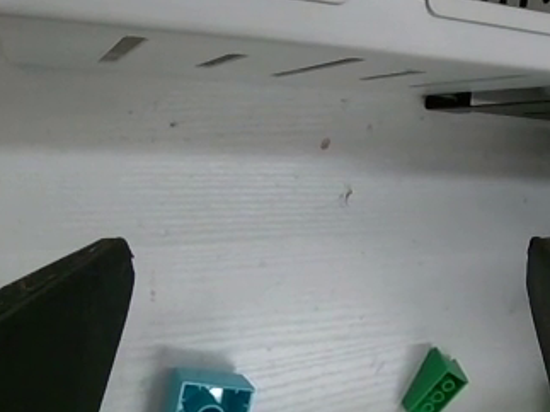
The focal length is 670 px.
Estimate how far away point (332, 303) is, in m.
0.319
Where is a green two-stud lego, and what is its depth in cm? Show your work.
Position in the image: (438, 382)
Opposite edges: (416, 376), (450, 399)
Span in the image = sqrt((450 - 416)**2 + (399 - 376)**2) = 41 px
Physical span ~ 2.1 cm
Depth = focal length * physical span / span in the image = 670 * 2.1 / 41 = 34.3 cm
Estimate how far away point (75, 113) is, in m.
0.265
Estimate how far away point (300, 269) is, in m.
0.311
